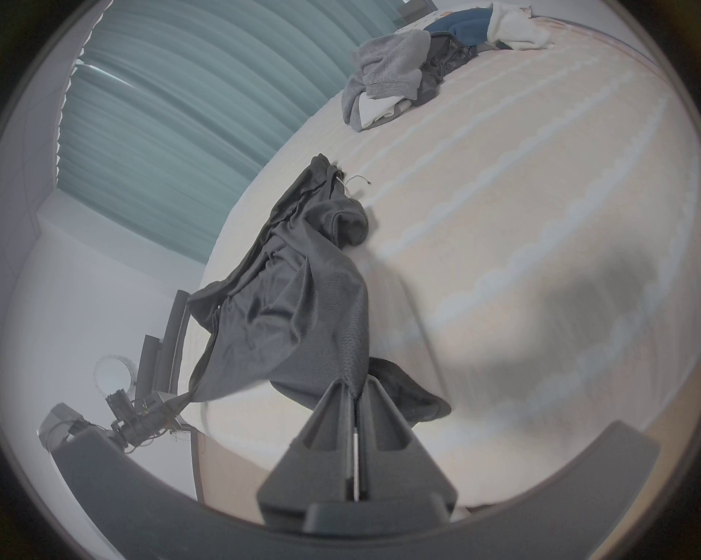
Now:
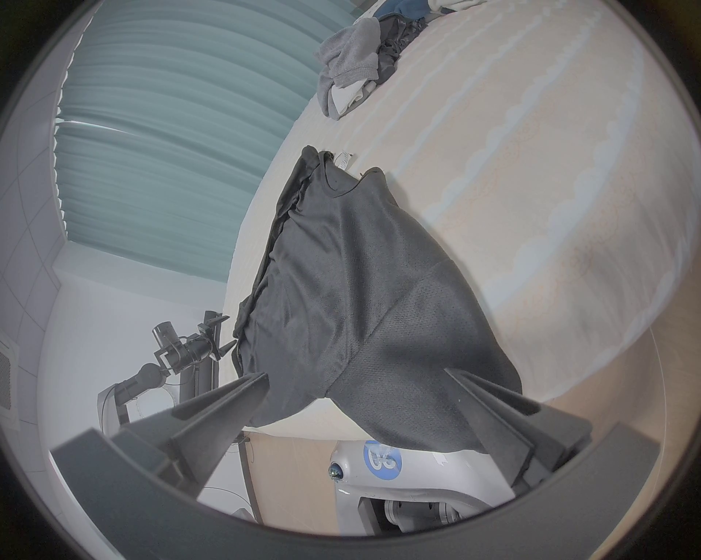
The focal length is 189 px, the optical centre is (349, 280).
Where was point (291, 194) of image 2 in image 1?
[289, 203]
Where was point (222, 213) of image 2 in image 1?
[215, 194]
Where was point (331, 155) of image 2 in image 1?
[341, 175]
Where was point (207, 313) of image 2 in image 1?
[179, 292]
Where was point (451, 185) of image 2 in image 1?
[487, 276]
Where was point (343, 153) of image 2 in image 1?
[358, 175]
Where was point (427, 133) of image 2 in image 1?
[467, 191]
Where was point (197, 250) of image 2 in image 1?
[183, 226]
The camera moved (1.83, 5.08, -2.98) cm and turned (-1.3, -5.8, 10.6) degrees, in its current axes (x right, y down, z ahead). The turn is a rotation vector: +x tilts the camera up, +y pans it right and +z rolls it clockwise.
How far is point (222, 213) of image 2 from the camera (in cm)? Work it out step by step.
Same point in image 1: (215, 194)
Lens distortion: too large to triangulate
Depth by eye ≈ 163.4 cm
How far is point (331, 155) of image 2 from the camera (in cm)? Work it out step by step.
Same point in image 1: (341, 175)
Lens distortion: too large to triangulate
Depth by eye ≈ 30.0 cm
